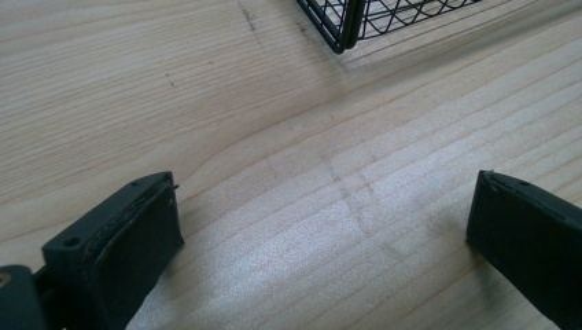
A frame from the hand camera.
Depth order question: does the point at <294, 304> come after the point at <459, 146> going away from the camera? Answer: no
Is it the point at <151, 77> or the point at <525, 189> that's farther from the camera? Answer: the point at <151, 77>
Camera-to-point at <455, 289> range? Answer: 9.0 centimeters
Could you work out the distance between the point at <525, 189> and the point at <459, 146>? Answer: 4.3 centimeters
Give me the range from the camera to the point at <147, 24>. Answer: 14.4 centimeters
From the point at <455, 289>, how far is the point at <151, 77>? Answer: 13.9 centimeters
